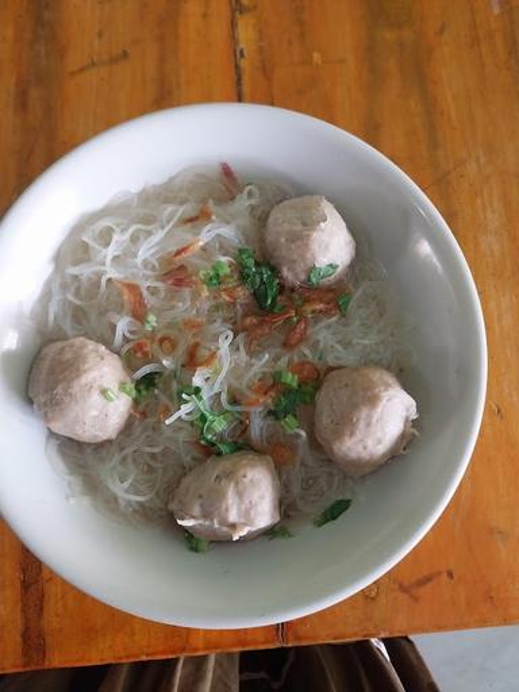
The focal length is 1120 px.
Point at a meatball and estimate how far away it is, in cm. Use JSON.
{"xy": [229, 498], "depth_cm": 39.3}
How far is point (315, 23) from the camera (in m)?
0.491
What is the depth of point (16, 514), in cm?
39.2
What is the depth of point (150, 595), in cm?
38.8
